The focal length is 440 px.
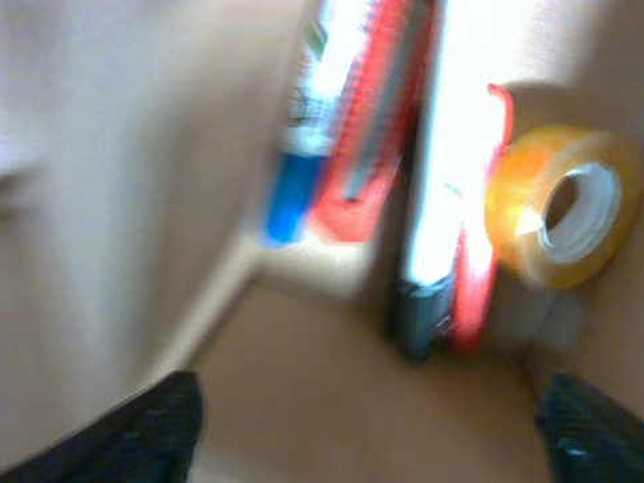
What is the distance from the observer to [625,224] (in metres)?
0.147

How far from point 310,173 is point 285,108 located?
0.089ft

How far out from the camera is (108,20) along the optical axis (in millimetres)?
159

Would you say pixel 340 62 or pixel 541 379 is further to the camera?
pixel 541 379

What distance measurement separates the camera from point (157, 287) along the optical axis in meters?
0.200

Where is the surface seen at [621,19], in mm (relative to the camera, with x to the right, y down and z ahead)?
(100, -74, 134)

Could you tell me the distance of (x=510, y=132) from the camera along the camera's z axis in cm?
14.9

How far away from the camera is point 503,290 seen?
176 mm

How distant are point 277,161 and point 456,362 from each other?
0.356 feet

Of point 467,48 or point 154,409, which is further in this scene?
point 467,48

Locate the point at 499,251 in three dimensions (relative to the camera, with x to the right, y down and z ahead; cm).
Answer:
(6.4, 0.4, 15.2)

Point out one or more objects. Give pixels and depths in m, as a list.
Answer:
- yellow tape roll (564, 201): 0.158 m
- blue-tipped marker (291, 201): 0.161 m
- dark pen (419, 302): 0.156 m

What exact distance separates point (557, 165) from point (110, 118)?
0.163 meters

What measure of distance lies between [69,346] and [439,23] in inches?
8.47

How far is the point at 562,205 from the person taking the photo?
0.159 m

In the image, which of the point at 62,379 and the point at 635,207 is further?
the point at 62,379

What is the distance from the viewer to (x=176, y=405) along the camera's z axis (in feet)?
0.292

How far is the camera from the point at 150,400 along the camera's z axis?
0.270 feet
